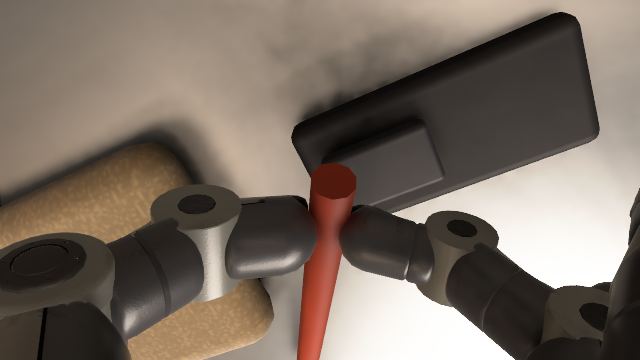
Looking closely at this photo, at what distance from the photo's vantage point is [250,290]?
23.4 cm

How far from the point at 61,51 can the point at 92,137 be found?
0.141ft

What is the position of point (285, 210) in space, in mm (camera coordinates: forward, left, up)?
(130, 10, -9)

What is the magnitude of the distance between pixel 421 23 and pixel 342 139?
6.1cm

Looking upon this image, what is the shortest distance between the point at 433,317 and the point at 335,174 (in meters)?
0.18

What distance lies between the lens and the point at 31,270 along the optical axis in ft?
0.30

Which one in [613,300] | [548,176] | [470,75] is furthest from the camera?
[548,176]

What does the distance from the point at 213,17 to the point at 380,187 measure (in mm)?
106

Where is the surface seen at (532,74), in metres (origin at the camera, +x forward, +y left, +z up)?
(0.182, -0.088, 0.044)

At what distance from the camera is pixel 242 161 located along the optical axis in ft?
0.74

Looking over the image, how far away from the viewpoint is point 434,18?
19.0 centimetres

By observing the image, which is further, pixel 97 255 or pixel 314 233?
pixel 314 233

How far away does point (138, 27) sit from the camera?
0.647 ft

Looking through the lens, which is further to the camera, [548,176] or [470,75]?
[548,176]

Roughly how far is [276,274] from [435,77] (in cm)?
10.9

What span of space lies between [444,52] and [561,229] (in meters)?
0.12

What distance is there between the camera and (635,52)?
19.3 cm

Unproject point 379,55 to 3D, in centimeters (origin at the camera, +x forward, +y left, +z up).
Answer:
(19.9, -2.7, 5.6)

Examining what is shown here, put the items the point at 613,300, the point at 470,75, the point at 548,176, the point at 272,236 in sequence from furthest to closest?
the point at 548,176, the point at 470,75, the point at 272,236, the point at 613,300

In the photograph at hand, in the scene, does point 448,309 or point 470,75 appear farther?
point 448,309

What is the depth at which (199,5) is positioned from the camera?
0.630 ft

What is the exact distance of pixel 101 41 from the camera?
201 mm

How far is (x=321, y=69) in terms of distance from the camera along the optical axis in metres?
0.20
